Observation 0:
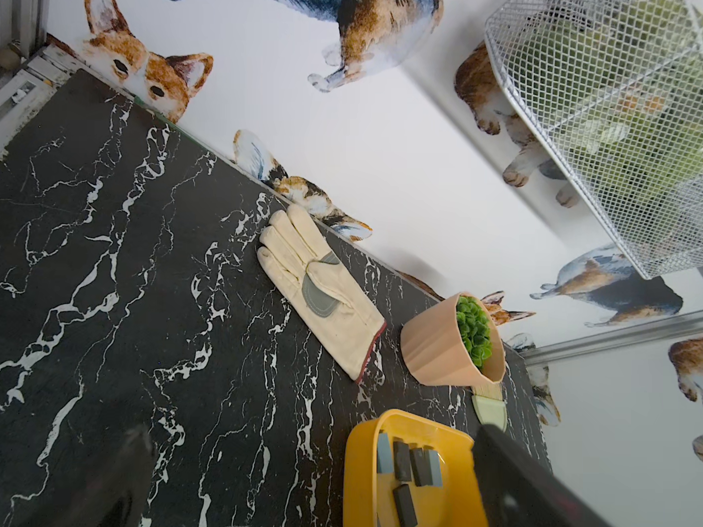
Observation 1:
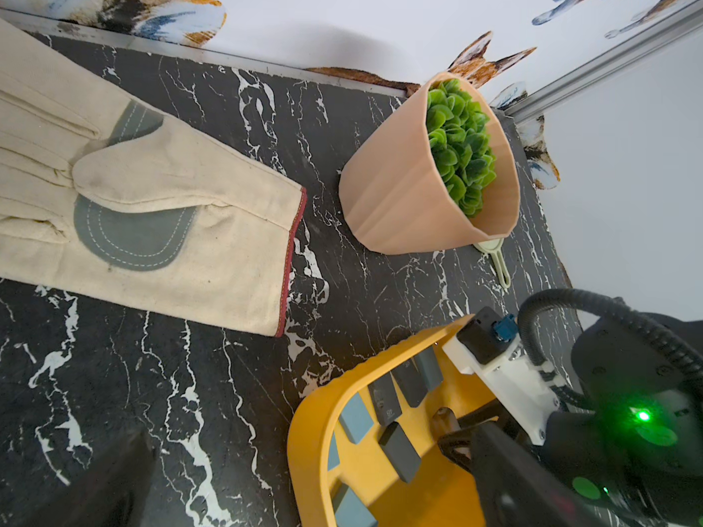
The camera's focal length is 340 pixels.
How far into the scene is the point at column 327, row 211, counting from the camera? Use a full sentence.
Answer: The camera sees the point at column 327, row 211 at a depth of 33.1 cm.
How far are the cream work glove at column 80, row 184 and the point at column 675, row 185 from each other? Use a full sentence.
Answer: A string stretched from the cream work glove at column 80, row 184 to the point at column 675, row 185 would measure 81.8 cm.
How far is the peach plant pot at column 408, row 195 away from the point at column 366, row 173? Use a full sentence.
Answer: The distance from the peach plant pot at column 408, row 195 to the point at column 366, row 173 is 5.6 cm.
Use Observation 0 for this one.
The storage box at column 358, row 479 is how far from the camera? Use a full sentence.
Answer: The camera is separated from the storage box at column 358, row 479 by 39.2 cm.
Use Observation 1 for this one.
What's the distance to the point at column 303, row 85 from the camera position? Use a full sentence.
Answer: The distance from the camera to the point at column 303, row 85 is 34.4 cm.
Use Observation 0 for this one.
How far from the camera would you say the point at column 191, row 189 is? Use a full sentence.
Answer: From where the picture was taken, the point at column 191, row 189 is about 41.5 cm away.
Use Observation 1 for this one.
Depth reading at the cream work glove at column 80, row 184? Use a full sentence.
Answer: The camera sees the cream work glove at column 80, row 184 at a depth of 18.6 cm.
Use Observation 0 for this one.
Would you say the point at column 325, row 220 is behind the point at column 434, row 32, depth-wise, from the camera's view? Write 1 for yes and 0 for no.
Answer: 1
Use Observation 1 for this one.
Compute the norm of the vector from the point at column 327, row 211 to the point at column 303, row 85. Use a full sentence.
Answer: The point at column 327, row 211 and the point at column 303, row 85 are 13.0 cm apart.
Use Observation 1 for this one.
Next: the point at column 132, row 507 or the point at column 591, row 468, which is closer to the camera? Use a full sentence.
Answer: Of the two, the point at column 132, row 507 and the point at column 591, row 468, the one nearest the camera is the point at column 132, row 507.
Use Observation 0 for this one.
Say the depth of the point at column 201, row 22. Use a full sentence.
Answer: The z-distance from the camera to the point at column 201, row 22 is 36.3 cm.
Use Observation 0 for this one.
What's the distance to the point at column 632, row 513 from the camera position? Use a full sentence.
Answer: Seen from the camera, the point at column 632, row 513 lies at a depth of 76.2 cm.
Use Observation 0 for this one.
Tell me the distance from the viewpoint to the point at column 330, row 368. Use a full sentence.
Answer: The depth of the point at column 330, row 368 is 47.2 cm.
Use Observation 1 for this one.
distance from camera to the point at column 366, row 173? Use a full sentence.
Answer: From where the picture was taken, the point at column 366, row 173 is about 29.9 cm away.
